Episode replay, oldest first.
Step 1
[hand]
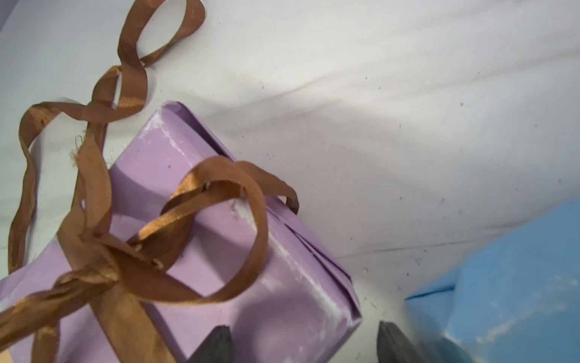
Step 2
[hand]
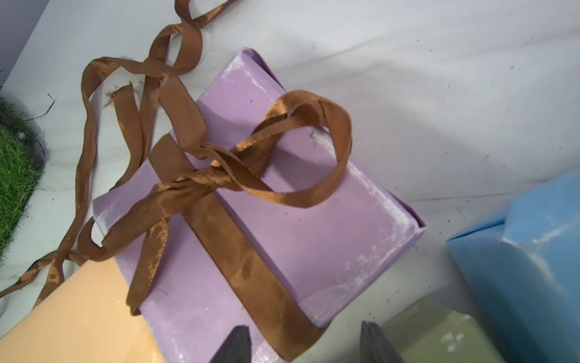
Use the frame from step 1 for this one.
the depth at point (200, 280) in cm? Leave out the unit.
10.5
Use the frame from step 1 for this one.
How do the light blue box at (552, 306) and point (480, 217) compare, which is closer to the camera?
light blue box at (552, 306)
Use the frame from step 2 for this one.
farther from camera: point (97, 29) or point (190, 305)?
point (97, 29)
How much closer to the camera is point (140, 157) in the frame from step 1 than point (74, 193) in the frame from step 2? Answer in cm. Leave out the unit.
16.4
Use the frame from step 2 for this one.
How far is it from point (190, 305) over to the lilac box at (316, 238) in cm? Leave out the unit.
7.1
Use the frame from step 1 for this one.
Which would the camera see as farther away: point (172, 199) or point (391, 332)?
point (172, 199)
